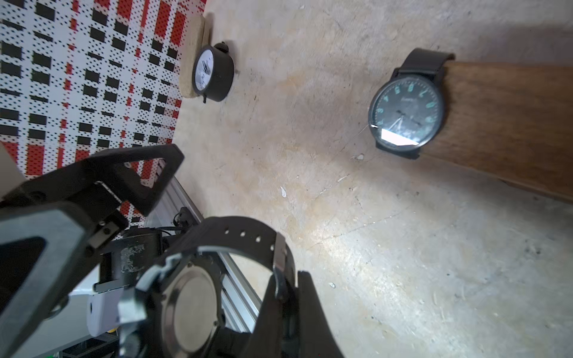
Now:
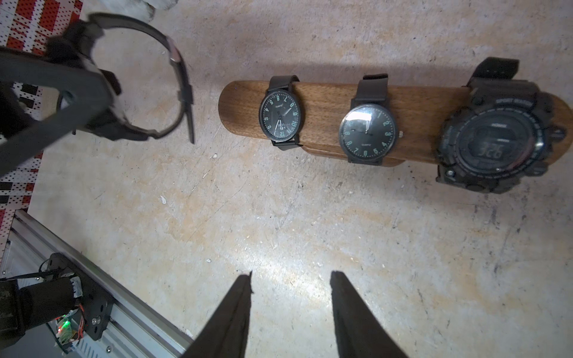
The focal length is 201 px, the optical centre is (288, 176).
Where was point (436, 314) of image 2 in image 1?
out of view
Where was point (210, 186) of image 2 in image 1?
[347, 196]
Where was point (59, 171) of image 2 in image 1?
[189, 134]
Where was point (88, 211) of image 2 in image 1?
[210, 179]
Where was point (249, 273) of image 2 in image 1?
[391, 330]
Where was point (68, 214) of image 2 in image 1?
[195, 175]
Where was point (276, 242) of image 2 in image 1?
[452, 315]
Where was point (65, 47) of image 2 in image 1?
moved
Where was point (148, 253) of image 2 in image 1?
hidden
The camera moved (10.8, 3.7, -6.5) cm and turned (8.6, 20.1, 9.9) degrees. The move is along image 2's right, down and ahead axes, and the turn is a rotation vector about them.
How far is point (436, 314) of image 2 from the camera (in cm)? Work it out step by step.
In image 1: out of view, so can't triangulate
Depth by eye ≈ 19.5 cm
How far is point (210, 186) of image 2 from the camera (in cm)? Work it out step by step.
In image 1: (347, 196)
Lens distortion: small
Without the rotation = (347, 196) rotated by (-8.6, -20.1, -9.9) degrees = (281, 221)
Shift in x = 281 - 210 = 71 px
Pixels from centre = 281 - 288 = -7 px
Depth = (focal length × move right - pixels from centre × move ahead) / shift = (201 × 10.8 - (-7) × (-6.5)) / 71 = (2170.8 - 45.5) / 71 = 2125.3 / 71 = 29.9 cm
